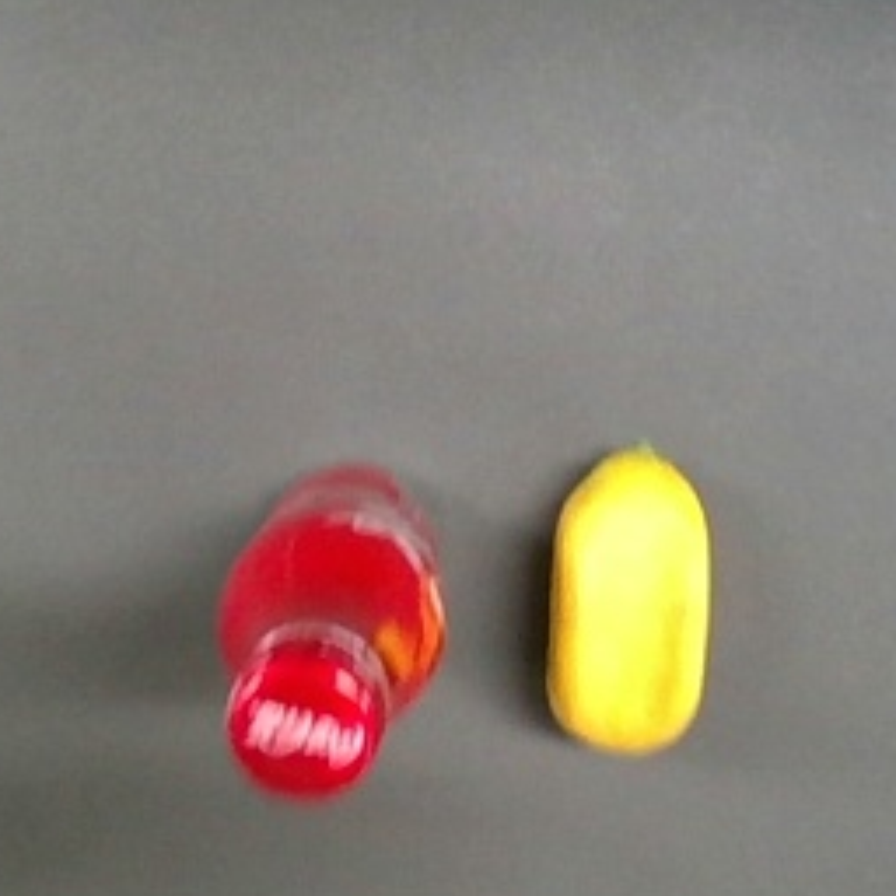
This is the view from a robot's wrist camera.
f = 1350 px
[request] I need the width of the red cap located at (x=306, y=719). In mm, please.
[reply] 27
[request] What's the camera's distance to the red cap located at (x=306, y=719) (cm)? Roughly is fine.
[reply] 23
